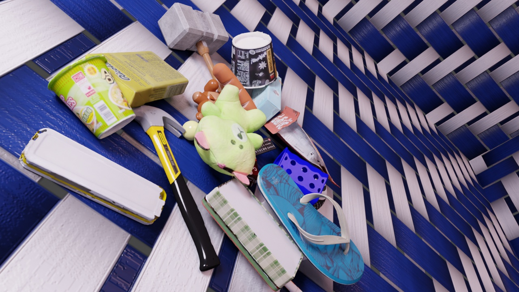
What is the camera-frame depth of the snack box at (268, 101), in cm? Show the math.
Edges: (251, 96), (281, 80)
Physical size parallel to the image plane ≈ 9.6 cm
Apparent size = √((281 − 251)² + (96 − 80)²) = 34 px
Focal length ≈ 370 px
Distance from the camera = focal length × physical size ÷ apparent size = 370 × 9.6 ÷ 34 = 104.5 cm
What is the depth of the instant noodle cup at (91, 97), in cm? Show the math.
Edges: (72, 64), (109, 135)
Physical size parallel to the image plane ≈ 12.9 cm
Apparent size = √((109 − 72)² + (135 − 64)²) = 80 px
Distance from the camera = focal length × physical size ÷ apparent size = 370 × 12.9 ÷ 80 = 59.7 cm
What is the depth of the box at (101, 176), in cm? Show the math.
Edges: (27, 143), (162, 210)
Physical size parallel to the image plane ≈ 22.2 cm
Apparent size = √((162 − 27)² + (210 − 143)²) = 151 px
Distance from the camera = focal length × physical size ÷ apparent size = 370 × 22.2 ÷ 151 = 54.4 cm
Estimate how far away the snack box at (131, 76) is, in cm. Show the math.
Edges: (85, 56), (188, 83)
Physical size parallel to the image plane ≈ 20.6 cm
Apparent size = √((188 − 85)² + (83 − 56)²) = 106 px
Distance from the camera = focal length × physical size ÷ apparent size = 370 × 20.6 ÷ 106 = 71.9 cm
